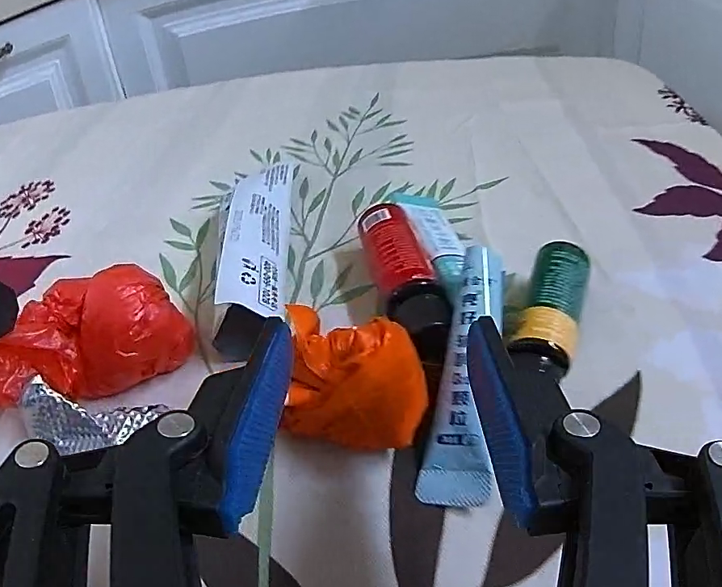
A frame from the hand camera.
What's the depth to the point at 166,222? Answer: 26.7 centimetres.
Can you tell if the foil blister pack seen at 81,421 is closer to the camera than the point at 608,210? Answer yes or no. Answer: Yes.
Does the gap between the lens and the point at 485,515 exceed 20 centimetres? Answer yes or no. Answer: No.
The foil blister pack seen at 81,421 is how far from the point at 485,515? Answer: 13.5 centimetres.
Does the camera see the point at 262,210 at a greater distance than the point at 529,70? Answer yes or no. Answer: No.
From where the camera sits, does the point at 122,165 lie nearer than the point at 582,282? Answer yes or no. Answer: No.
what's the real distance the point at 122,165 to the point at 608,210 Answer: 32.3 centimetres.
